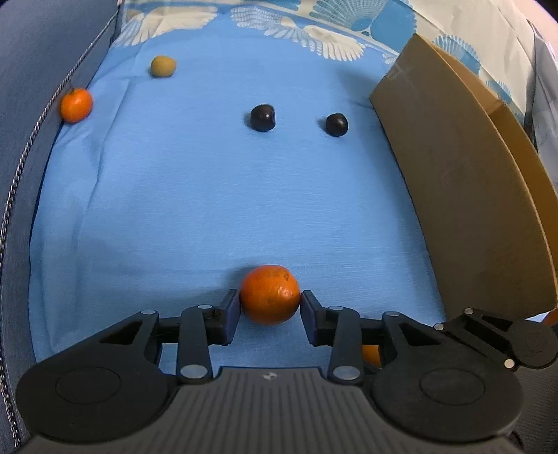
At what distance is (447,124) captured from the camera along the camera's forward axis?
212 millimetres

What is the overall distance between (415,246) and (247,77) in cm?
27.6

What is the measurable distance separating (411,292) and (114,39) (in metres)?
0.540

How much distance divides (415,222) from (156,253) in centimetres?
25.9

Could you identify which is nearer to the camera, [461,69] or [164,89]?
[164,89]

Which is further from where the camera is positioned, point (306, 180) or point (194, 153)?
point (306, 180)

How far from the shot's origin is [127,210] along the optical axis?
0.176 m

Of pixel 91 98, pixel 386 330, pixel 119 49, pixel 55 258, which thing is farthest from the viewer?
pixel 119 49

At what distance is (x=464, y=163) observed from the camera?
0.199m

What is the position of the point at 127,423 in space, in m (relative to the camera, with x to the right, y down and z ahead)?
(-0.031, 0.040, 0.037)

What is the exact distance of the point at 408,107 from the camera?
0.869 feet

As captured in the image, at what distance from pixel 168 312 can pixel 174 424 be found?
0.128 metres

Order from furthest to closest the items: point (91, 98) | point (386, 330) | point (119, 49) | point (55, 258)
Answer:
point (119, 49), point (91, 98), point (55, 258), point (386, 330)

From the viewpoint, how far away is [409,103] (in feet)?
0.859

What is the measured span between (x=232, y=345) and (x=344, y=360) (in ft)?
0.374

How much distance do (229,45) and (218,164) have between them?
225 mm

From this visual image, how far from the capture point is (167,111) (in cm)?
22.4

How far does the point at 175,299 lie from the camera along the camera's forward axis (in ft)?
0.536

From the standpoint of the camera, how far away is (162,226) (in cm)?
18.0

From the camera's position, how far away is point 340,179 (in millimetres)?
252

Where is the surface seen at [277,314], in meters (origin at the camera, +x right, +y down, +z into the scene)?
(0.003, 0.045, 0.142)

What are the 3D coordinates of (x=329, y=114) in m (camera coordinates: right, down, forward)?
(0.071, -0.148, 0.293)

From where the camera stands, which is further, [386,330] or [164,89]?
[164,89]
